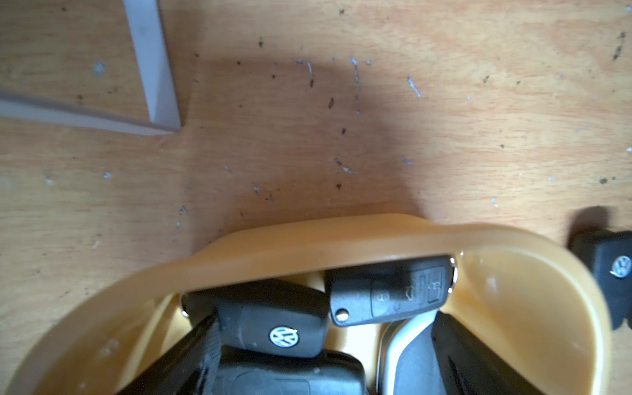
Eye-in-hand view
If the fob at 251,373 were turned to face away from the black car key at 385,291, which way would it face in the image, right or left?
left
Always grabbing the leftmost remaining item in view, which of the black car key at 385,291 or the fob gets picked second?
the black car key
